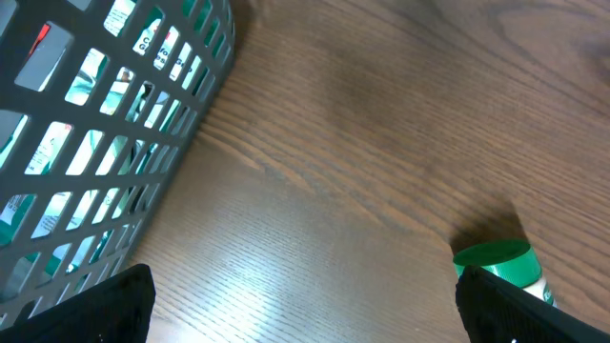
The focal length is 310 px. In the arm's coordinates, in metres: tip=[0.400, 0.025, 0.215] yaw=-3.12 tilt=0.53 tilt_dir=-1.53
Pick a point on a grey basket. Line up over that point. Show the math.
Grey basket: pixel (119, 110)
Going straight down, the gripper lands at: (309, 220)
Error right in the picture ≈ -0.109 m
Error up in the picture ≈ 0.074 m
Picture right, in the arm's axes = (cos(yaw), sin(yaw)) = (cos(-3.12), sin(-3.12)) = (-1.000, -0.022)
Picture up, in the arm's axes = (-sin(yaw), cos(yaw)) = (0.022, -1.000)
Move = error right × picture right + error up × picture up = -0.109 × (-1.000, -0.022) + 0.074 × (0.022, -1.000) = (0.111, -0.072) m
Target = tip + move = (0.400, 0.025) + (0.111, -0.072) = (0.511, -0.047) m
Length of the move = √(0.111² + (-0.072)²) = 0.132 m
Lined up before moving (within 0.02 m)? 0.132 ≥ 0.02, so no
